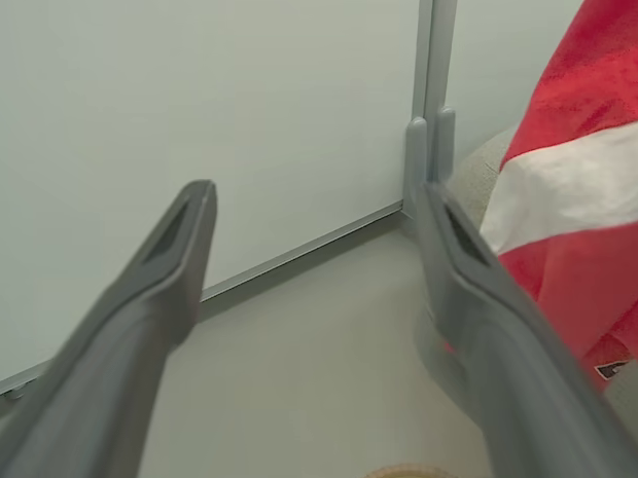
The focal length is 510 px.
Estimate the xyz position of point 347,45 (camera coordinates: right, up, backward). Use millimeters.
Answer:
(41, 269, -667)

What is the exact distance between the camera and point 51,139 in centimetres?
50.8

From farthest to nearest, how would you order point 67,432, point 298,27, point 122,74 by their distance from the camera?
point 298,27 > point 122,74 > point 67,432

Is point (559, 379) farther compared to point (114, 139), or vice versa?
point (114, 139)

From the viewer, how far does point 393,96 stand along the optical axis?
76.6 cm

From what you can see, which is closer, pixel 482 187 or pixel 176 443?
pixel 482 187

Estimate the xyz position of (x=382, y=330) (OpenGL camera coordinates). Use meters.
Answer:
(0.096, -0.135, -0.781)

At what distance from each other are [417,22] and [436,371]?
0.506m

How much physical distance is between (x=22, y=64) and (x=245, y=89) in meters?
0.253

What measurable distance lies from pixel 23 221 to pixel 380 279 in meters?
0.546

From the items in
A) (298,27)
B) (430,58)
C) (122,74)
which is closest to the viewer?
(122,74)

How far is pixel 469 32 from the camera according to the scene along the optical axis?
0.788 metres

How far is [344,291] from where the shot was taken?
0.842 m

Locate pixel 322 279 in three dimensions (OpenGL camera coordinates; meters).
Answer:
(0.007, -0.065, -0.866)

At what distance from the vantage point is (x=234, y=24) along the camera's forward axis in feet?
1.823

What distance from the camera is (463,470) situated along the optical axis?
61.6 cm

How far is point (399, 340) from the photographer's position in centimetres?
76.6

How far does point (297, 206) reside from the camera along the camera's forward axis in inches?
30.27

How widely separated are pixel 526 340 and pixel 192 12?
547mm

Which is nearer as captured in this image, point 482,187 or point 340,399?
point 482,187

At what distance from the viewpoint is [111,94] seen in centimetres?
51.8

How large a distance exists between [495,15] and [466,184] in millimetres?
425
